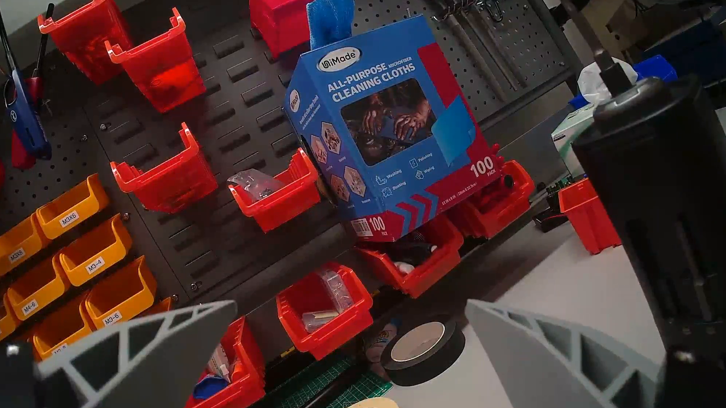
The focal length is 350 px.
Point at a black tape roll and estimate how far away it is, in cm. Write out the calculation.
Pixel: (412, 360)
Edges: (387, 374), (461, 329)
Span in the image = sqrt((461 - 387)^2 + (374 - 329)^2) = 87 px
Actual span ≈ 10.5 cm
Depth = focal length * actual span / span in the image = 350 * 10.5 / 87 = 42.2 cm
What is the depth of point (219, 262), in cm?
56.5
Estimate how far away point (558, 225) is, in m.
0.59
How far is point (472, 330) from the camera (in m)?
0.45
